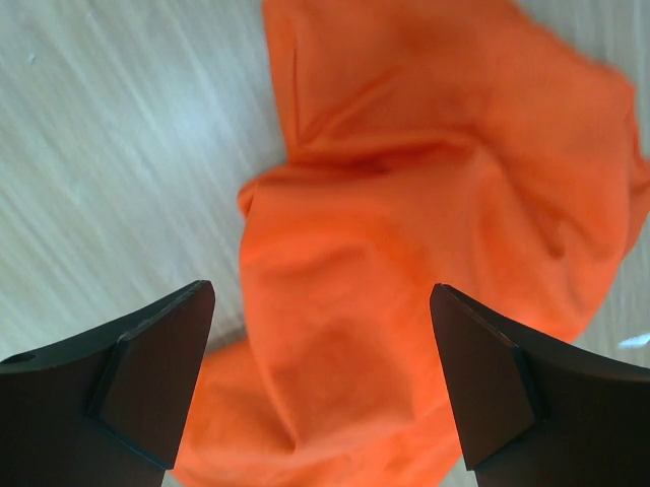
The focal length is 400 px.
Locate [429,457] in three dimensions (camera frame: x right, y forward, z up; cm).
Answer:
(9.0, 34.4, -18.7)

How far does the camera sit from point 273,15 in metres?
0.218

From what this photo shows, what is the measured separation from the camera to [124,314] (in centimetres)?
29.9

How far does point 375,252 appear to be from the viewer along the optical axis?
0.833 feet

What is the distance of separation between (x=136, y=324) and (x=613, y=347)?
1.248 feet

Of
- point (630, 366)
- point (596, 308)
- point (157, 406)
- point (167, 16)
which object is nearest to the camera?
point (630, 366)

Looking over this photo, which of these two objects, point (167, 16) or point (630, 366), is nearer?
point (630, 366)

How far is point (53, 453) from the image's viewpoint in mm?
68

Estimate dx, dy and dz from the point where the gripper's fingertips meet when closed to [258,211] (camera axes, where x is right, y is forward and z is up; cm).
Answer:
(-3.9, 9.7, 3.8)

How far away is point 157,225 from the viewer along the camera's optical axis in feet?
0.887

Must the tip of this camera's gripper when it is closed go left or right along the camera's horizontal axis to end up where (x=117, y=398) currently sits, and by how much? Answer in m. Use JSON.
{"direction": "left", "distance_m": 0.042}

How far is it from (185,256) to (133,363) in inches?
7.86

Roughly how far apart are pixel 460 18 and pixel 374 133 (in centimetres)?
7.8

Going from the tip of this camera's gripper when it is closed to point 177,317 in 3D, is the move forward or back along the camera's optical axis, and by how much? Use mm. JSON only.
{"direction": "back", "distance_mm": 34}

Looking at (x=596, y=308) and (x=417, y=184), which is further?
(x=596, y=308)

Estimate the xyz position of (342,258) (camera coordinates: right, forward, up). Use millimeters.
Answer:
(10, 256, -10)

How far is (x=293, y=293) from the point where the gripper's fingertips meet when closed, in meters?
0.117

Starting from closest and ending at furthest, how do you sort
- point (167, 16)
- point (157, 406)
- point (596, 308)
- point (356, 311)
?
1. point (157, 406)
2. point (167, 16)
3. point (356, 311)
4. point (596, 308)

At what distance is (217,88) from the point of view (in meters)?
0.235

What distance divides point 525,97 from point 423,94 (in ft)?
0.214

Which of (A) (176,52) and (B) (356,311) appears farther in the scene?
(B) (356,311)

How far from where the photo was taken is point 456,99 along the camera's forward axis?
0.240m

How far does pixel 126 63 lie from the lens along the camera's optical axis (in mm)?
227

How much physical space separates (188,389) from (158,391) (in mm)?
22

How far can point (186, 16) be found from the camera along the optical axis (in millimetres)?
219

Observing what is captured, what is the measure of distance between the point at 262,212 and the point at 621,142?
0.238 meters

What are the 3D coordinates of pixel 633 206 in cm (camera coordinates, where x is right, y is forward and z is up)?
(21.7, 27.8, 2.6)
